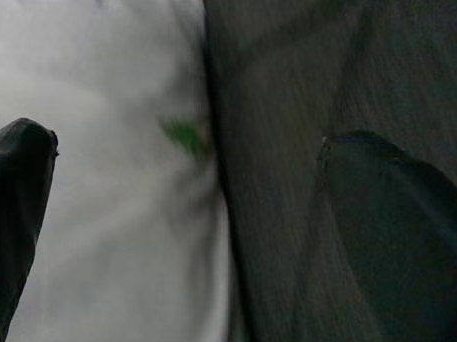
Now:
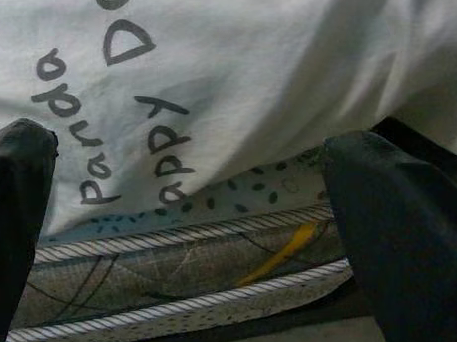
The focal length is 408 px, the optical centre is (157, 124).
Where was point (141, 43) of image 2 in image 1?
out of view
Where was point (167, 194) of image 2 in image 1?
out of view
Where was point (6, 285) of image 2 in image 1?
on the gripper
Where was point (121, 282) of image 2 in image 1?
out of view
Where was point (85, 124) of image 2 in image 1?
out of view
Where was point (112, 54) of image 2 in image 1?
out of view
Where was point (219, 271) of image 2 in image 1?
out of view
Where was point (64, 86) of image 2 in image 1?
out of view
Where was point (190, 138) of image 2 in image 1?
out of view
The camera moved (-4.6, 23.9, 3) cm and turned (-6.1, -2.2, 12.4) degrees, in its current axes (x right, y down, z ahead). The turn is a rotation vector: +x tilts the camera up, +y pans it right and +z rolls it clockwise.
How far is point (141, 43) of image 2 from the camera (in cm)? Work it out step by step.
Match in image 1: out of view, so can't triangulate
Depth ≈ 18.3 cm
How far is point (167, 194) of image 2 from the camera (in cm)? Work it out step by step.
Match in image 1: out of view, so can't triangulate
Depth ≈ 22.5 cm
